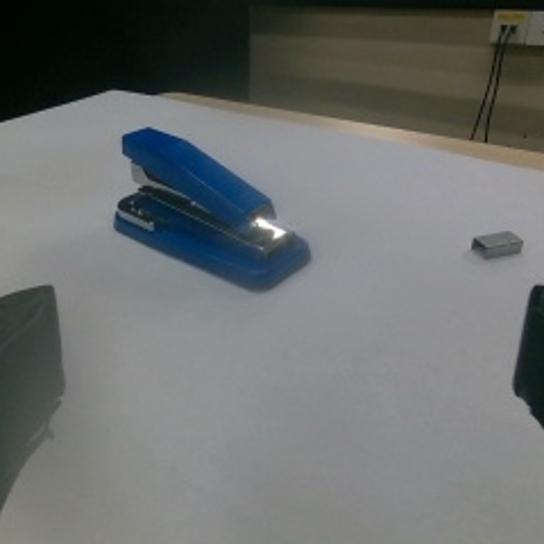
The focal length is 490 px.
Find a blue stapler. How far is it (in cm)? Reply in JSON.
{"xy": [193, 214], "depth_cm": 29.3}
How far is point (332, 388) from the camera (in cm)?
20.1
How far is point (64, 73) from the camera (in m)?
0.982
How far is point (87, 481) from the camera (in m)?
0.171
